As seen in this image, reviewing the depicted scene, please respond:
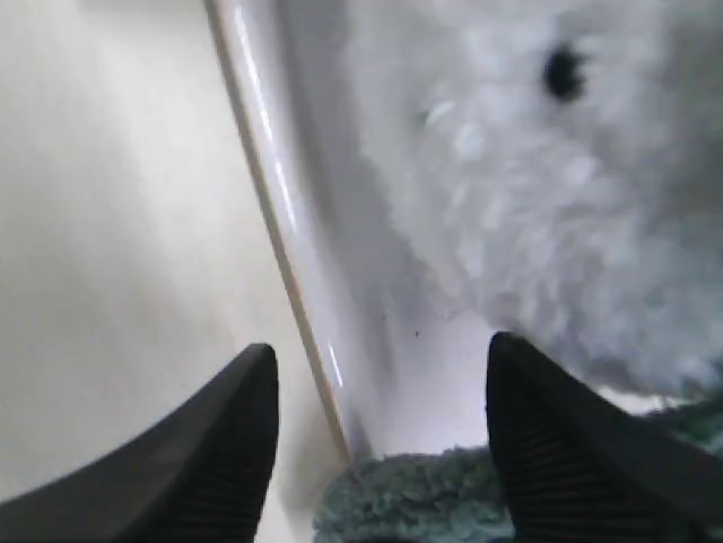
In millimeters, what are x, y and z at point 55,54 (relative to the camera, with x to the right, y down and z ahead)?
(-68, -43, 125)

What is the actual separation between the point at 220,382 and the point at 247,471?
1.5 centimetres

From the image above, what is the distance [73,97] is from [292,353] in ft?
0.28

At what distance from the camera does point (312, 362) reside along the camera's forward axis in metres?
0.16

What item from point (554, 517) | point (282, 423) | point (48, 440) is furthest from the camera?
point (282, 423)

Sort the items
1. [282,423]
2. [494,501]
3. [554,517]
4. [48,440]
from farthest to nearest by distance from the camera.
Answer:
1. [282,423]
2. [48,440]
3. [494,501]
4. [554,517]

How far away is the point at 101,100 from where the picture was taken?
13.1 cm

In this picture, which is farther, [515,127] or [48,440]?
[48,440]

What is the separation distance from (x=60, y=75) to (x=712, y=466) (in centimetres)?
14.0

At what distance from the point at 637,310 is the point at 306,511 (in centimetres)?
11.9

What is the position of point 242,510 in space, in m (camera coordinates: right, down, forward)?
(-0.019, 0.043, 0.092)

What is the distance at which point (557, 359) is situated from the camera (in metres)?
0.11

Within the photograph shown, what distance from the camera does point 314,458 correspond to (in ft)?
0.55

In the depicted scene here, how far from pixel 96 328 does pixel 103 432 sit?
27mm

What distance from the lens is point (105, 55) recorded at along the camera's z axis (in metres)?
0.13

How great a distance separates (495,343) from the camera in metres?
0.11

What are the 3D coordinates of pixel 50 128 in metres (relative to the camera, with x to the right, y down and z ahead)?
(-0.070, -0.027, 0.127)

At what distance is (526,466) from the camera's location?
9.6 cm

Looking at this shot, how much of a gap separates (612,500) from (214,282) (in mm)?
110

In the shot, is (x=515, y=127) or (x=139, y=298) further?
(x=139, y=298)

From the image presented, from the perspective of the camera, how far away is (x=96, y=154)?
132 mm

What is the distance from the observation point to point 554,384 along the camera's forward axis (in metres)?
0.09
